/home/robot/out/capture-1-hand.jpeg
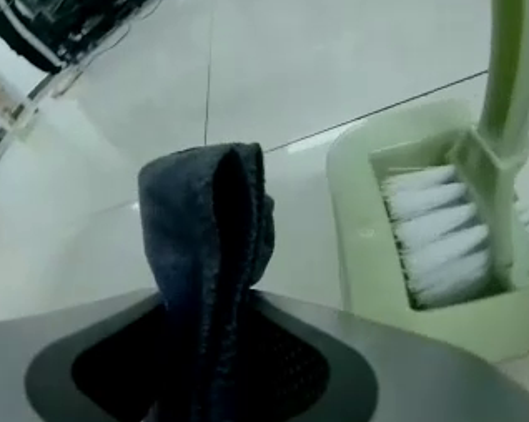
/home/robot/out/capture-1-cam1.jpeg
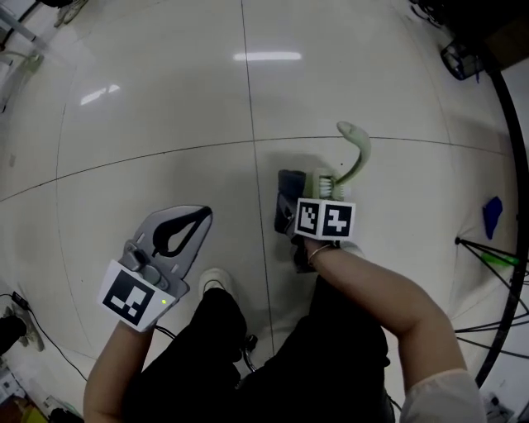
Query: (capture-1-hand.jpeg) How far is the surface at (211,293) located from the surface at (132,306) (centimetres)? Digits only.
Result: 2.8
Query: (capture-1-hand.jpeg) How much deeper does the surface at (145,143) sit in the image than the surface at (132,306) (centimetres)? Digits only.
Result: 29.9
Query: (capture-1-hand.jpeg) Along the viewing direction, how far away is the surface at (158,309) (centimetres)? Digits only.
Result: 8.2
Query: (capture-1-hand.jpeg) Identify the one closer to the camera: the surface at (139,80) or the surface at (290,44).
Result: surface at (290,44)
